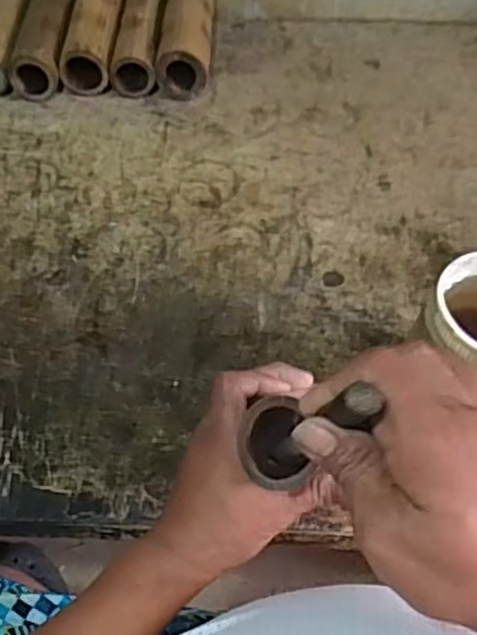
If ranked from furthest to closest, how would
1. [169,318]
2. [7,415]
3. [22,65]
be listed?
1. [22,65]
2. [169,318]
3. [7,415]

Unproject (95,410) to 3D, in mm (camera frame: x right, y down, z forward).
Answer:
(-124, 80, 602)

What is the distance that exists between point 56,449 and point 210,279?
0.22 metres

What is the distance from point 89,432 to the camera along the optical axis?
589 mm

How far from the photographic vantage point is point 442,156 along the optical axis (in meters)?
0.81

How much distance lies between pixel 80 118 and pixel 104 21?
0.12 metres

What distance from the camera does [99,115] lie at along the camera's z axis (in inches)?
32.55

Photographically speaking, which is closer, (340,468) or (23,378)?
(340,468)

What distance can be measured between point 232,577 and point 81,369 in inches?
20.80

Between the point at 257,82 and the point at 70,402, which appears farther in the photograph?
the point at 257,82

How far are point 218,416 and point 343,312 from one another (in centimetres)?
26.8

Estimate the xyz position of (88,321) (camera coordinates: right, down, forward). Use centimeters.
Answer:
(-14.0, 0.5, 65.6)

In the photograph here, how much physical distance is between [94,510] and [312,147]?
467 millimetres

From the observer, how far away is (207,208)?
0.74 m

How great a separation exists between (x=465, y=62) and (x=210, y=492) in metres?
0.70

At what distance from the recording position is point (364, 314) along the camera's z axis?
66.8cm

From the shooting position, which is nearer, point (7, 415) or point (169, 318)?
point (7, 415)

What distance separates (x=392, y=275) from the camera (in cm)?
69.8

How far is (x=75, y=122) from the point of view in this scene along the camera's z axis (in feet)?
2.69

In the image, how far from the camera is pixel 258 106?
84.7 cm

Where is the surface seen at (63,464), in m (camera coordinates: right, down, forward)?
(-0.145, 0.122, 0.570)

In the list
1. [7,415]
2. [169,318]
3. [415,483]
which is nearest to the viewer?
[415,483]

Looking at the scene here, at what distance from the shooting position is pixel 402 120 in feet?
2.77
